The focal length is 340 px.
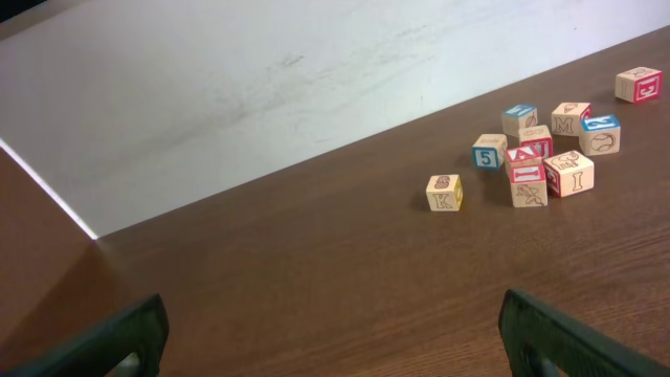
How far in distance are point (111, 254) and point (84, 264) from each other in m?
0.06

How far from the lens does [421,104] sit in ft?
1.97

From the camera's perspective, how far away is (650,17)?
55.7 centimetres

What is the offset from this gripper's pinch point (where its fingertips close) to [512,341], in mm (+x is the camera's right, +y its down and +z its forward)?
(48, 7, -6)

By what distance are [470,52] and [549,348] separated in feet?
1.91

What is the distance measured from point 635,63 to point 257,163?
61.9cm

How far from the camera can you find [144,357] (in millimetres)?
85

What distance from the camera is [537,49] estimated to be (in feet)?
1.86

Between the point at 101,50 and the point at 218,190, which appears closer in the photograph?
the point at 101,50

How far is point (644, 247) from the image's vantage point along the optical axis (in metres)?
0.25

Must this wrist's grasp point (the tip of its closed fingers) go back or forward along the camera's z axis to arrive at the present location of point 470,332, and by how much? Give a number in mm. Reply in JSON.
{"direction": "forward", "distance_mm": 154}

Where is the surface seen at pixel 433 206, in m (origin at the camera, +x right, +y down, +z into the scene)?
(0.109, 0.019, 0.378)

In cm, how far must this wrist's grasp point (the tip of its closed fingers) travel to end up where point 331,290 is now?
25.0

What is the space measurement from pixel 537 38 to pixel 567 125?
249mm

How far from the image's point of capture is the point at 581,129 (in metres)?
0.36

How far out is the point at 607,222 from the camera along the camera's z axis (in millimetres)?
283

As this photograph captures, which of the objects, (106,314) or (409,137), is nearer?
(106,314)

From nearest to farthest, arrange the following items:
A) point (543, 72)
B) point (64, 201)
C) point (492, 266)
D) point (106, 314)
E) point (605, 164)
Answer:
point (492, 266), point (605, 164), point (106, 314), point (543, 72), point (64, 201)

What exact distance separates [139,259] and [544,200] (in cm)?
57.8

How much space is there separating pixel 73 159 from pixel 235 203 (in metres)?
0.31

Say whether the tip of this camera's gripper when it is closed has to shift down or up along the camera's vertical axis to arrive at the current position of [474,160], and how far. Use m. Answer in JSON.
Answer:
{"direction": "up", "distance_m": 0.069}

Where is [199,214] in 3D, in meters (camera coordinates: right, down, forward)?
(-0.246, 0.045, 0.613)

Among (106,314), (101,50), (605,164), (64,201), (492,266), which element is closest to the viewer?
(492,266)

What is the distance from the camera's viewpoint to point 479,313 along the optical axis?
10.15 inches

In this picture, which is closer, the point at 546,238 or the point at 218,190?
the point at 546,238

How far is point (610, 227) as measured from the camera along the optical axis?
277mm

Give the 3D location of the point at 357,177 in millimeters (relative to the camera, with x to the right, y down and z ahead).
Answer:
(32, -18, 510)
